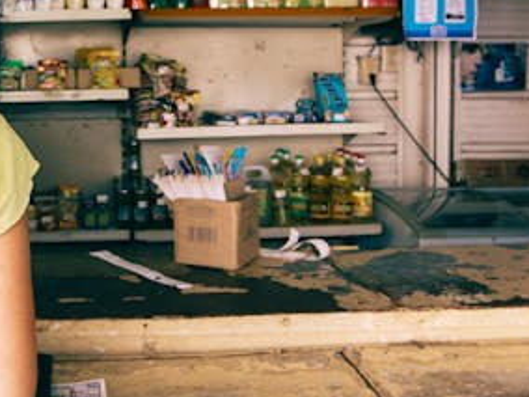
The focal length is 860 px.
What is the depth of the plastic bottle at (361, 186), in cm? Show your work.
Endpoints: (363, 160), (363, 220)
Actual size ≈ 35.1 cm
Apparent size = 220 − 160 = 60 px
Depth = focal length × actual size / apparent size = 860 × 35.1 / 60 = 503.1 cm
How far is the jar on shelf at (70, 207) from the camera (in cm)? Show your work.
Endpoints: (69, 184), (69, 229)
Actual size ≈ 25.4 cm
Apparent size = 229 − 184 = 45 px
Depth = focal length × actual size / apparent size = 860 × 25.4 / 45 = 485.4 cm
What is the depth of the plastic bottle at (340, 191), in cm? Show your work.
Endpoints: (341, 167), (341, 221)
Actual size ≈ 31.6 cm
Apparent size = 221 − 167 = 54 px
Depth = focal length × actual size / apparent size = 860 × 31.6 / 54 = 503.3 cm
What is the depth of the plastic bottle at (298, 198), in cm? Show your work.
Endpoints: (298, 166), (298, 223)
Actual size ≈ 33.7 cm
Apparent size = 223 − 166 = 57 px
Depth = focal length × actual size / apparent size = 860 × 33.7 / 57 = 508.5 cm
